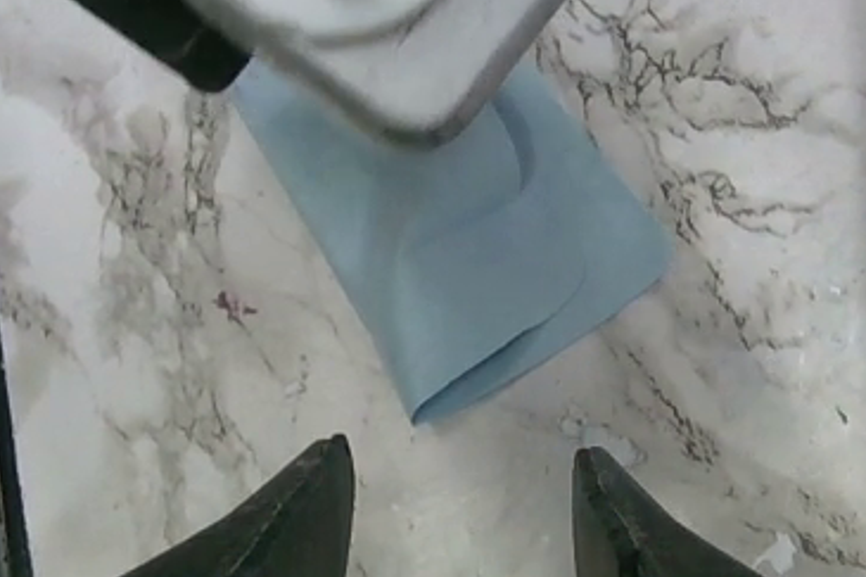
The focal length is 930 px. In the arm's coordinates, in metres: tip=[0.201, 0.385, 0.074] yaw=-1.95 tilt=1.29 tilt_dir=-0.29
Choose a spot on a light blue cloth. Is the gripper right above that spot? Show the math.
Light blue cloth: pixel (489, 248)
Where the gripper would land: (554, 544)
Error right in the picture: about -0.013 m
Error up in the picture: about 0.074 m
Picture right, in the arm's axes = (cos(yaw), sin(yaw)) = (cos(-1.95), sin(-1.95)) = (-0.370, -0.929)
Picture up, in the arm's axes = (-sin(yaw), cos(yaw)) = (0.929, -0.370)
Move = error right * picture right + error up * picture up = -0.013 * (-0.370, -0.929) + 0.074 * (0.929, -0.370) = (0.074, -0.015) m
New position = tip + move = (0.201, 0.385) + (0.074, -0.015) = (0.275, 0.370) m
Length of the move = sqrt(0.074^2 + (-0.015)^2) = 0.076 m
Lined up (within 0.02 m)? 0.076 >= 0.02, so no
